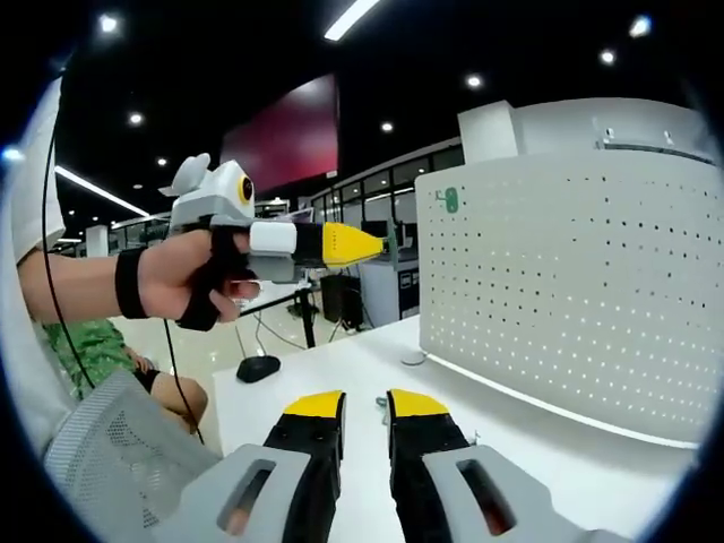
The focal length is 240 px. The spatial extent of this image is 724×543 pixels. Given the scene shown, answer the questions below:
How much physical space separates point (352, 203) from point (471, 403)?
562.2 cm

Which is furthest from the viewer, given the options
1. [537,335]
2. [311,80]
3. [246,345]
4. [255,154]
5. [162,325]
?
[162,325]

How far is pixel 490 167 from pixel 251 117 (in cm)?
83.0

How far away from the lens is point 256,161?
67.3 cm

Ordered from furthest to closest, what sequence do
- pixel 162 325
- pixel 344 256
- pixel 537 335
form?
pixel 162 325, pixel 537 335, pixel 344 256

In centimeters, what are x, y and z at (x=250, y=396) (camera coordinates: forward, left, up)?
(35.8, 20.7, -21.1)

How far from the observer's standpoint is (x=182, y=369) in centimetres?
164.2

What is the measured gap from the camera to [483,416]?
27.8 cm

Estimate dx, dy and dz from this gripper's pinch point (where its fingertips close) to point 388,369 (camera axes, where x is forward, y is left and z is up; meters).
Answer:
(0.322, -0.035, -0.123)

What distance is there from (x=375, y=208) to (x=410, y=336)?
15.643 ft

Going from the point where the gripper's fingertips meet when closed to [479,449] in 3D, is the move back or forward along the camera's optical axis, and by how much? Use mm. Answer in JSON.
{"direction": "back", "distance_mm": 76}

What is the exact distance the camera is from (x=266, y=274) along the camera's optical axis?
166 millimetres

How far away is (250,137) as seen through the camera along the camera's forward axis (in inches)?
26.54

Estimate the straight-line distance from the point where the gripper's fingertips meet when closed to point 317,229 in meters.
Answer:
0.106

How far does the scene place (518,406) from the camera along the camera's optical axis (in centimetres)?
27.7

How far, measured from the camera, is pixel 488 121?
2.025 metres

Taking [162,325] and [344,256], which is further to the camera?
[162,325]

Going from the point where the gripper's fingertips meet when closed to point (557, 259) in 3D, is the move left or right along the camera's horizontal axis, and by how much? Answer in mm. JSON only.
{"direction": "right", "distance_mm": 239}

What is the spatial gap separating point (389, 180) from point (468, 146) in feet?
7.878

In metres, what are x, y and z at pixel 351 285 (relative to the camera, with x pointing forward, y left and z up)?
(2.737, 0.159, -0.071)

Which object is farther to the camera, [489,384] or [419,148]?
[419,148]

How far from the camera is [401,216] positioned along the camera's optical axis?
14.820 feet

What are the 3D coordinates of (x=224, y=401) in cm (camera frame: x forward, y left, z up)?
(33.4, 25.3, -21.9)

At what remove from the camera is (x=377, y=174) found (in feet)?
15.786

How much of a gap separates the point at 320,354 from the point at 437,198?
414 mm

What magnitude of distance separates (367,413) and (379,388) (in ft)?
0.230

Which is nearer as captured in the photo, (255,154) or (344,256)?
(344,256)
